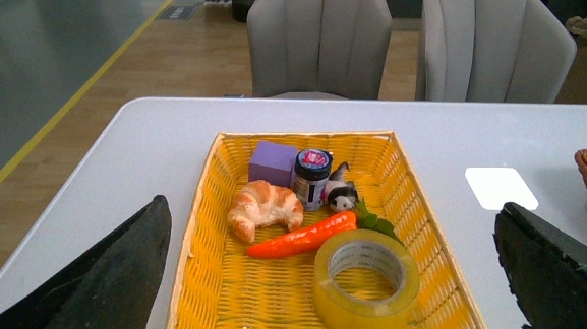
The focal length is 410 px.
What's the spacing between the jaw tips and the tape at pixel 359,321 in m? A rough figure will do.
Answer: 0.33 m
you're the gripper. is the yellow tray-basket at pixel 242,310 less than 0.2 m from your fingertips?
Answer: No
